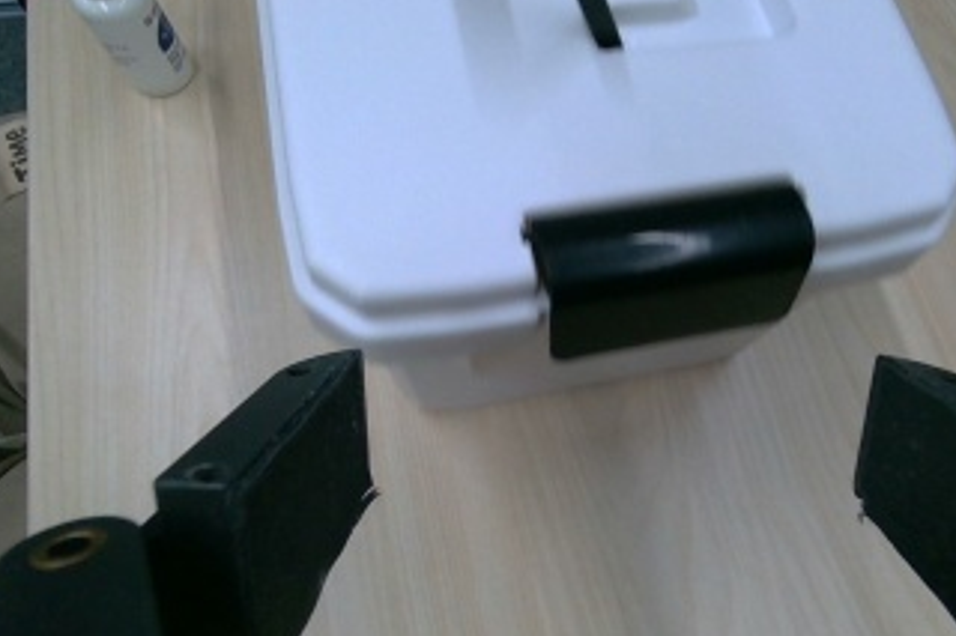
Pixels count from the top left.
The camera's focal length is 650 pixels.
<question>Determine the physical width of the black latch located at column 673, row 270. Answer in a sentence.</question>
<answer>Width-wise, the black latch located at column 673, row 270 comes in at 35 mm.</answer>
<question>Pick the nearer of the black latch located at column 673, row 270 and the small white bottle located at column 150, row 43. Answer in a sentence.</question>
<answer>From the camera's viewpoint, the closer of the black latch located at column 673, row 270 and the small white bottle located at column 150, row 43 is the black latch.</answer>
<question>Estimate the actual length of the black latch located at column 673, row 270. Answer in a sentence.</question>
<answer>The overall length of the black latch located at column 673, row 270 works out to 66 mm.</answer>
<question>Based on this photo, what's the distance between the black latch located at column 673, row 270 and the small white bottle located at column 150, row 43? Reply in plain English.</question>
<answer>Straight-line distance, the black latch located at column 673, row 270 to the small white bottle located at column 150, row 43: 276 mm.</answer>
